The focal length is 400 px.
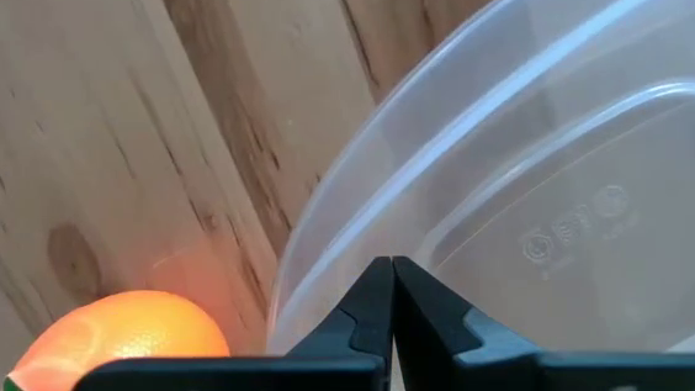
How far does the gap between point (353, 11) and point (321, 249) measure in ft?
0.22

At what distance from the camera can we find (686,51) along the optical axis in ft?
0.33

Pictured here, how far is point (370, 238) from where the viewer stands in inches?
4.61

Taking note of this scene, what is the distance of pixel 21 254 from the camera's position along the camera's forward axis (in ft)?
0.43

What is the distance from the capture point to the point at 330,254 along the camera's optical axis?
0.12m

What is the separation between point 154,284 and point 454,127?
10.5 centimetres

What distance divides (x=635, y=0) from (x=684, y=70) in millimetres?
23

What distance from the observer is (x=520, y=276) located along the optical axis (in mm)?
118

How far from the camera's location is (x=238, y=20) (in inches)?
4.30

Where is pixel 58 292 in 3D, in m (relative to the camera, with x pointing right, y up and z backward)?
(-0.098, -0.033, -0.135)

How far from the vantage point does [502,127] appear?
10.7 cm

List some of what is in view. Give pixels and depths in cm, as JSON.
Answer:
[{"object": "orange", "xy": [116, 344], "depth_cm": 9.4}]

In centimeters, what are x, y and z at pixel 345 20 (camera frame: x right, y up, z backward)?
(0.0, 4.7, -10.7)

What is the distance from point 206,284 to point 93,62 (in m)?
0.07

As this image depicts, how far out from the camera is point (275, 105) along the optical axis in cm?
11.5
